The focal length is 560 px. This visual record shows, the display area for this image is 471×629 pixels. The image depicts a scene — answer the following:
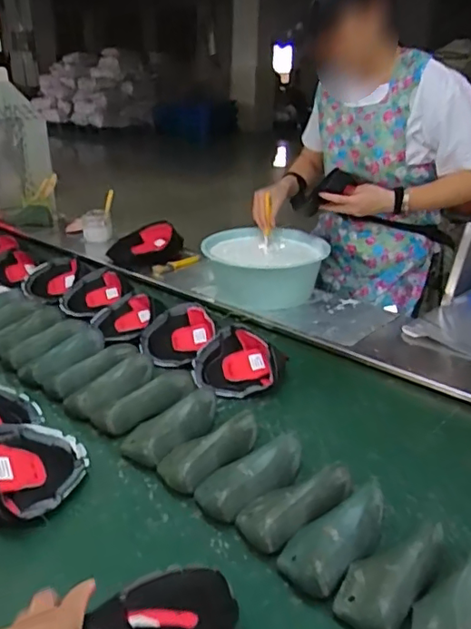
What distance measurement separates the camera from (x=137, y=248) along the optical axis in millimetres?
1716

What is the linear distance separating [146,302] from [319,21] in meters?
0.77

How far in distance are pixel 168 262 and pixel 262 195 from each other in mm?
350

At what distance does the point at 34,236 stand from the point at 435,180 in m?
1.36

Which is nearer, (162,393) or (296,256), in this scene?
(162,393)

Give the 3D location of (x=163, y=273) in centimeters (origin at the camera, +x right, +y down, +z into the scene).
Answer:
(-20.5, -11.7, 161.4)

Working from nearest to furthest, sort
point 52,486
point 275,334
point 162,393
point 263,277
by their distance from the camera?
point 52,486
point 162,393
point 275,334
point 263,277

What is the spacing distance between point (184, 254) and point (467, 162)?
85.3cm

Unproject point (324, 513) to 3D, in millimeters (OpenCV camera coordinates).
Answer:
(116, 258, 731)

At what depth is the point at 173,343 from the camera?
46.56 inches

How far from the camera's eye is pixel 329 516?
2.338ft

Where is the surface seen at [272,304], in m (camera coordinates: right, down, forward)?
(0.094, -0.025, 1.424)

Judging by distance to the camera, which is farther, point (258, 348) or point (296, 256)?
point (296, 256)

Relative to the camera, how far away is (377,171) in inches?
54.66

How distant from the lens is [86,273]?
1481 millimetres

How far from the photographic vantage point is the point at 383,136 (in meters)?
1.38

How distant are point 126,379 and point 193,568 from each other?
41.2 cm

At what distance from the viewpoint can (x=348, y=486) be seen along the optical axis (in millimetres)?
781

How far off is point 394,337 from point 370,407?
1.622 ft

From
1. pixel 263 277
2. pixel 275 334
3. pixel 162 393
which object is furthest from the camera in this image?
pixel 263 277

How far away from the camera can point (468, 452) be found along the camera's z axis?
35.47 inches

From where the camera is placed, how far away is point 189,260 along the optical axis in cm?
167.1

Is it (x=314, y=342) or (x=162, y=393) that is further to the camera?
(x=314, y=342)
